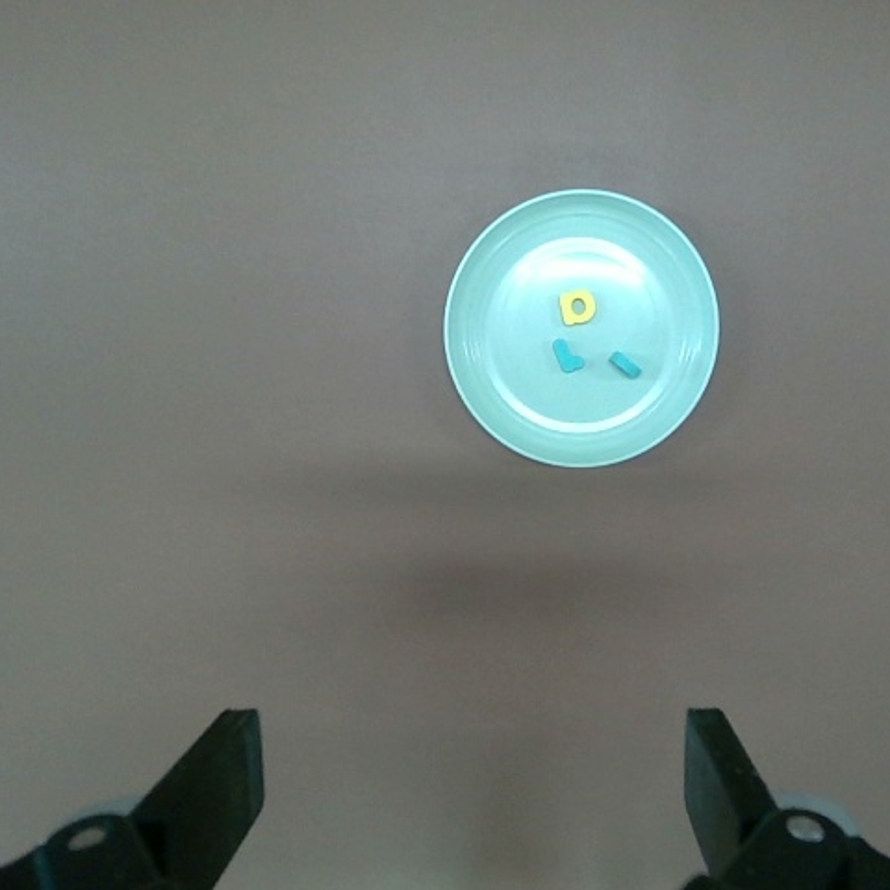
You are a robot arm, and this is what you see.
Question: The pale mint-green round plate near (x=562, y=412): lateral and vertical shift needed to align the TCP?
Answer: Right: 1.6 in; up: 2.3 in

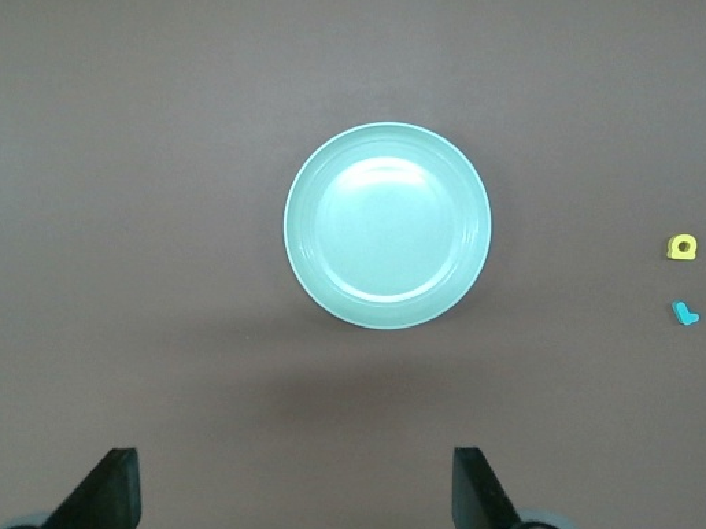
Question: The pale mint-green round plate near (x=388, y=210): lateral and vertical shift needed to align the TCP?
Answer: Right: 2.6 in; up: 3.0 in

